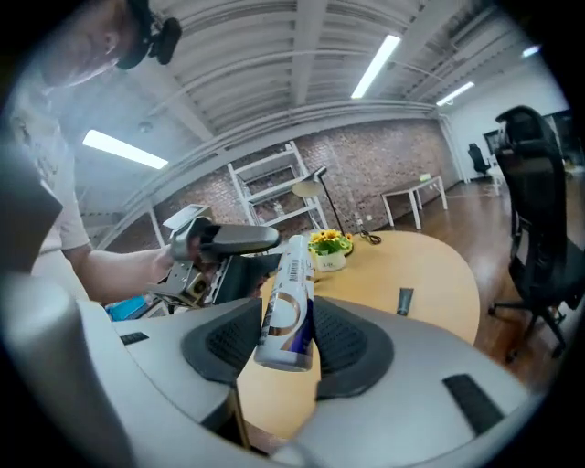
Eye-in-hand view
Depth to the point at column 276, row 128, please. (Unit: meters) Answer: ~2.372 m.
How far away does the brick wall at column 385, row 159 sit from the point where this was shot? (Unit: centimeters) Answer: ~253.5 cm.
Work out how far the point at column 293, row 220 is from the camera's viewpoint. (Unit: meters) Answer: ~2.540 m.
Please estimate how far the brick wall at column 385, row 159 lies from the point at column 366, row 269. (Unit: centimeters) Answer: ~327.6 cm.
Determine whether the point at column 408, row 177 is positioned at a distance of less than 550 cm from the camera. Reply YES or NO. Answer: YES.
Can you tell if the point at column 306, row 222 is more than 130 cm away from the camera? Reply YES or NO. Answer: YES.
